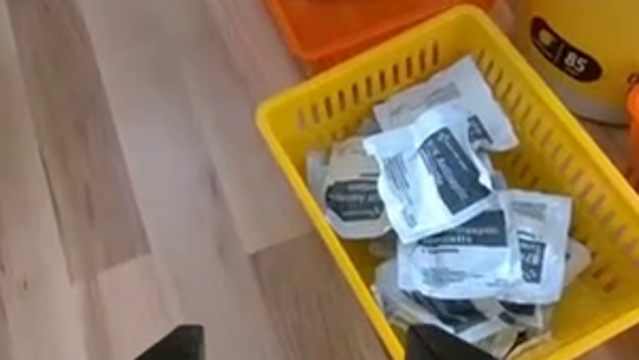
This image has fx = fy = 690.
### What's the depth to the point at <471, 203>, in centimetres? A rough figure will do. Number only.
30

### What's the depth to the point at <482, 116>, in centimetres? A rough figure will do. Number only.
32

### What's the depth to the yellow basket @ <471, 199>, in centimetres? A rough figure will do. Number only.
30

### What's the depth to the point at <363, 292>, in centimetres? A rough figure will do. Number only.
26

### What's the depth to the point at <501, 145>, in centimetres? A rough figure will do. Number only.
31

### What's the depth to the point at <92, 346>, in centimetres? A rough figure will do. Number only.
32

